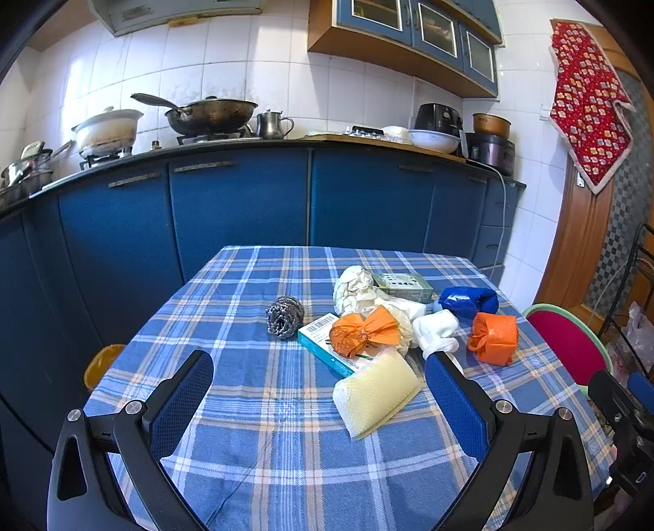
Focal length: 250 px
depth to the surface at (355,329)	239 millimeters
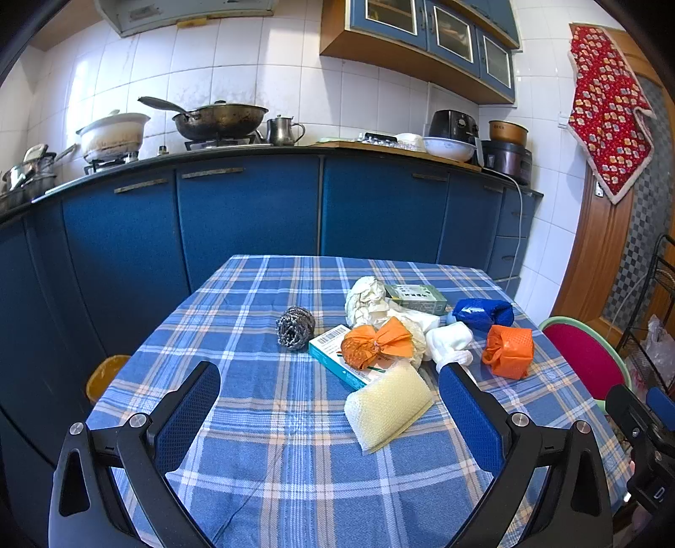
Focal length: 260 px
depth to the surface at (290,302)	380 millimeters
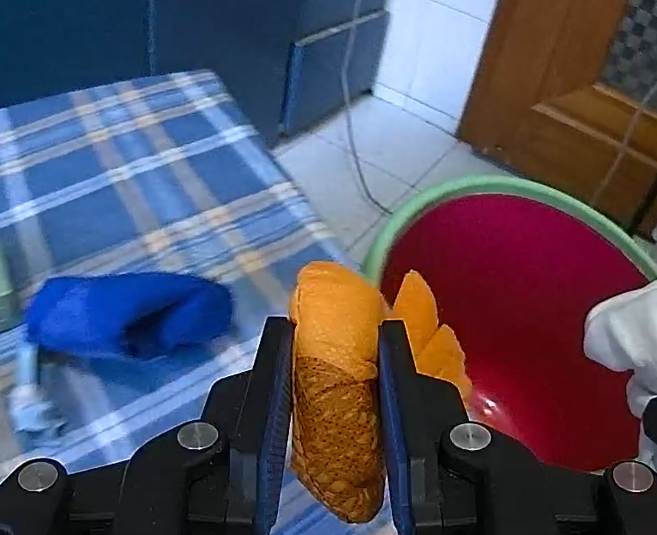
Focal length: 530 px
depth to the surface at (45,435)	200 millimeters
